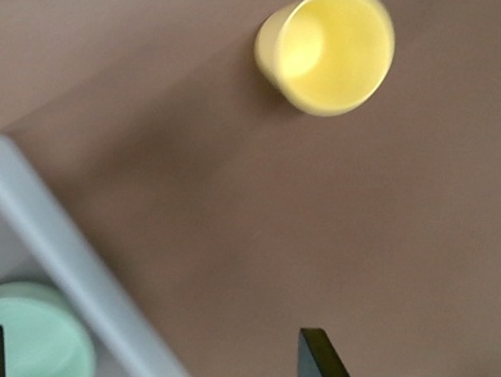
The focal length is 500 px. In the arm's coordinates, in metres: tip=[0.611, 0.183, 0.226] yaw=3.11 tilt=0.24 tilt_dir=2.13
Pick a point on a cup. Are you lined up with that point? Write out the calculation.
Cup: pixel (325, 48)
Spot straight below the gripper: (130, 144)
Error right in the picture ~ 0.151 m
Error up in the picture ~ 0.070 m
Picture right, in the arm's axes = (cos(yaw), sin(yaw)) = (cos(3.11), sin(3.11)) = (-1.000, 0.032)
Picture up, in the arm's axes = (-sin(yaw), cos(yaw)) = (-0.032, -1.000)
Move = error right * picture right + error up * picture up = 0.151 * (-1.000, 0.032) + 0.070 * (-0.032, -1.000) = (-0.153, -0.065) m
New position = tip + move = (0.611, 0.183) + (-0.153, -0.065) = (0.458, 0.118) m
Length of the move = sqrt((-0.153)**2 + (-0.065)**2) = 0.166 m
Lined up (within 0.02 m)? 0.166 >= 0.02, so no
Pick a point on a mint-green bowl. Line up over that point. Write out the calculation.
Mint-green bowl: pixel (48, 346)
Spot straight below the gripper: (130, 144)
Error right in the picture ~ -0.078 m
Error up in the picture ~ -0.172 m
Picture right, in the arm's axes = (cos(yaw), sin(yaw)) = (cos(3.11), sin(3.11)) = (-1.000, 0.032)
Picture up, in the arm's axes = (-sin(yaw), cos(yaw)) = (-0.032, -1.000)
Move = error right * picture right + error up * picture up = -0.078 * (-1.000, 0.032) + (-0.172) * (-0.032, -1.000) = (0.084, 0.170) m
New position = tip + move = (0.611, 0.183) + (0.084, 0.170) = (0.695, 0.353) m
Length of the move = sqrt(0.084**2 + 0.170**2) = 0.190 m
Lined up before the move (within 0.02 m)? 0.190 >= 0.02, so no
